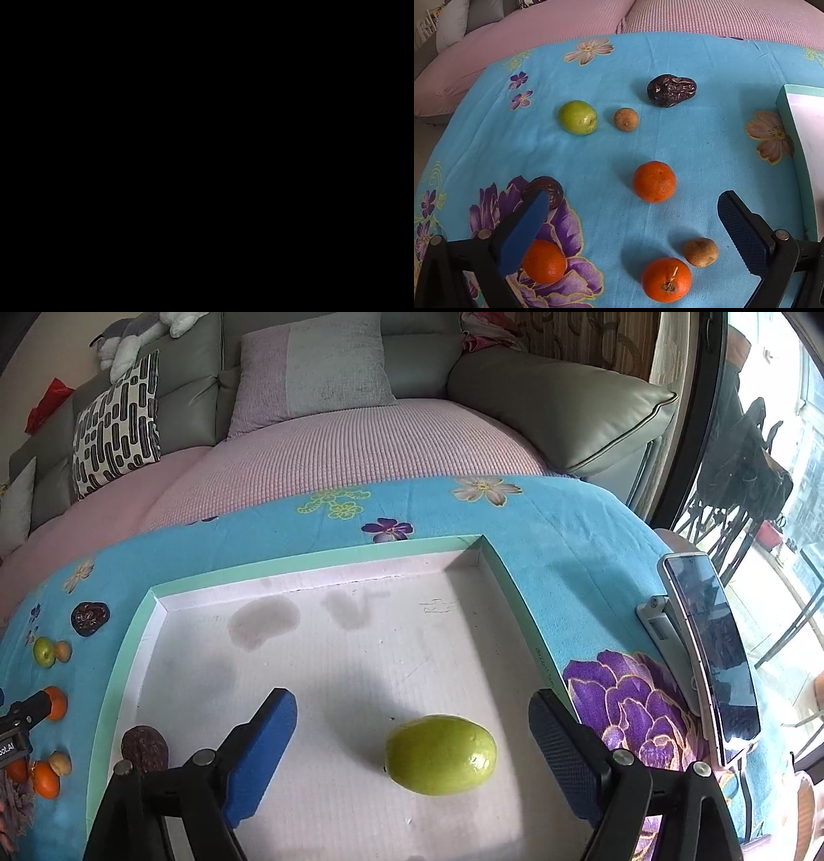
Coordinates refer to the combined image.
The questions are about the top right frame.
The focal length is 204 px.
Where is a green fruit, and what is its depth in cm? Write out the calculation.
Position in the image: (577, 117)
Endpoints: (576, 135), (578, 100)
Size in the image = √((578 - 576)² + (135 - 100)²) = 35 px
Physical size ≈ 3.8 cm
Distance from the camera = focal length · physical size / size in the image = 204 · 3.8 / 35 = 22.1 cm
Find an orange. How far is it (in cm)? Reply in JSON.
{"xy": [654, 181], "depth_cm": 15.2}
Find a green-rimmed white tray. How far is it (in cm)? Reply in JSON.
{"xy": [790, 126], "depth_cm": 16.0}
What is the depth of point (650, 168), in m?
0.159
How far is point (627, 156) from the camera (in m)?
0.199
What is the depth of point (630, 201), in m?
0.170
